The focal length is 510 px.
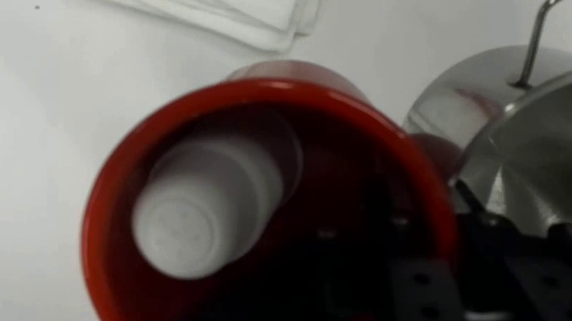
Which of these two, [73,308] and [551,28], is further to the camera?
[73,308]

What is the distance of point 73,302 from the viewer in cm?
45.1

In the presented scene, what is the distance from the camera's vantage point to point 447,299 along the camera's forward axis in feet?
0.30

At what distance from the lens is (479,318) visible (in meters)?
0.10

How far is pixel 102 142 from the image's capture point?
381mm

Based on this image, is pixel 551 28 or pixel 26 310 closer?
pixel 551 28

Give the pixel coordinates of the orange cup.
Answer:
(349, 160)

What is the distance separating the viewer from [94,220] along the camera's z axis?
13.2 centimetres

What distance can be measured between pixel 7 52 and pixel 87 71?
53 millimetres

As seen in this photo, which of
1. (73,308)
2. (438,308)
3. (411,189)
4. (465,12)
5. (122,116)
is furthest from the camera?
(73,308)

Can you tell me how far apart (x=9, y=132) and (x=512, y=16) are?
0.36 metres

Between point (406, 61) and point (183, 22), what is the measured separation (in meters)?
0.15

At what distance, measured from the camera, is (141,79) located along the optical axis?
1.175 ft

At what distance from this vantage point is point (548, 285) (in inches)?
3.76

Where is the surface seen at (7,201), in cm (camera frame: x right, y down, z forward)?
(-21.2, 3.1, 40.7)

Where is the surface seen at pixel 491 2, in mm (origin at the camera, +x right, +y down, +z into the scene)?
(133, -103, 322)

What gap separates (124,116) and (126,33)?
0.197 ft

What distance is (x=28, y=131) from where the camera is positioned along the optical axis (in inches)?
14.95
